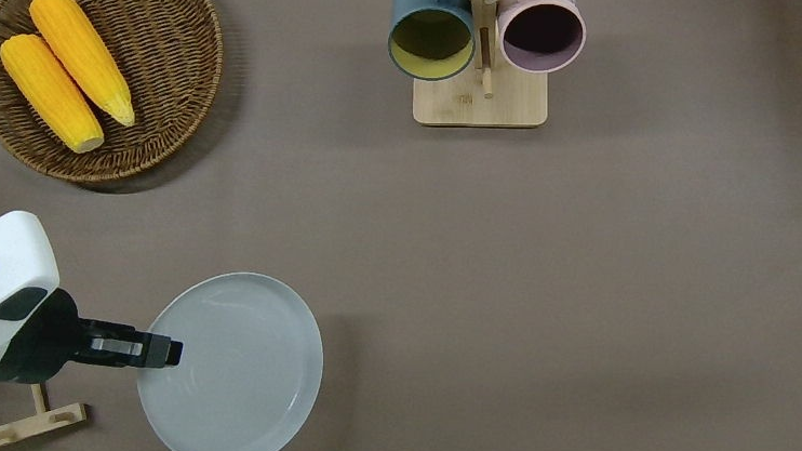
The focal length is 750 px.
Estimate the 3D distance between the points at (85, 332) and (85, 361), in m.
0.04
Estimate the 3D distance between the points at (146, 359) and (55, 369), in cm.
6.1
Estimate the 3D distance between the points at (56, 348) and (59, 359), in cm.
1.1
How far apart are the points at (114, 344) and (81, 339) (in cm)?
2.4
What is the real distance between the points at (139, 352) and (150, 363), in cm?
2.7
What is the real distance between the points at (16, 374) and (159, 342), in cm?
10.5
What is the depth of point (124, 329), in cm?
61.9
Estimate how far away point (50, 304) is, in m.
0.55
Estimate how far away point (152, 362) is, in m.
0.61
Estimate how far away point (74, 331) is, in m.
0.56
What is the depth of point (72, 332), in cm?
55.7
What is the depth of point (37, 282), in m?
0.49
